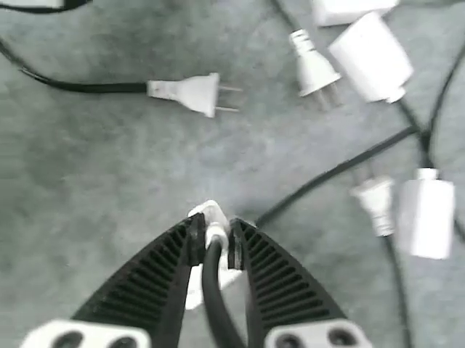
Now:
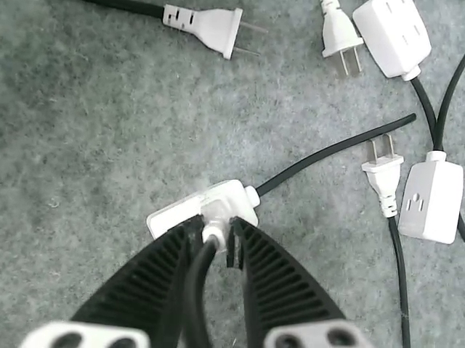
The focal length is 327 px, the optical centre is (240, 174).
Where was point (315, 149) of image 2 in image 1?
[303, 182]
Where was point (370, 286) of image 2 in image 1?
[369, 302]
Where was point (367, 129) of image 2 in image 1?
[354, 154]
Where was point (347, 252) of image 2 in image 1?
[344, 273]
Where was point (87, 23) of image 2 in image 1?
[85, 109]
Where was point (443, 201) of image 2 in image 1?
[432, 220]
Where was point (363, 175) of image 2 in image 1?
[353, 200]
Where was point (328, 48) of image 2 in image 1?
[305, 89]
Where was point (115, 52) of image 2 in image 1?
[110, 130]
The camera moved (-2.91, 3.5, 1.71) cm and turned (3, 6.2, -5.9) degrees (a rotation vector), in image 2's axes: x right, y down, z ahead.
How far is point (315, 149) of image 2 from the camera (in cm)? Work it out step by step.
Match in image 1: (303, 182)
Lens distortion: small
Corrected for the turn = (303, 182) rotated by (-3, -6.2, 5.9) degrees = (265, 203)
Disparity in y = 203 - 149 = 54 px
Pixels from centre = 203 - 174 = 29 px
Depth = (focal length × move down - pixels from centre × move ahead) / disparity = (327 × 3.5 - 29 × 1.71) / 54 = (1144.5 - 49.59) / 54 = 1094.91 / 54 = 20.3 cm
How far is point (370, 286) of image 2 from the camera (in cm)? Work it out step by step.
Match in image 1: (369, 302)
Lens distortion: small
Corrected for the turn = (369, 302) rotated by (-3, -6.2, 5.9) degrees = (318, 328)
Disparity in x = 318 - 370 = -52 px
Pixels from centre = 318 - 240 = 78 px
Depth = (focal length × move right - pixels from centre × move ahead) / disparity = (327 × (-2.91) - 78 × 1.71) / (-52) = (-951.57 - 133.38) / (-52) = -1084.95 / (-52) = 20.9 cm
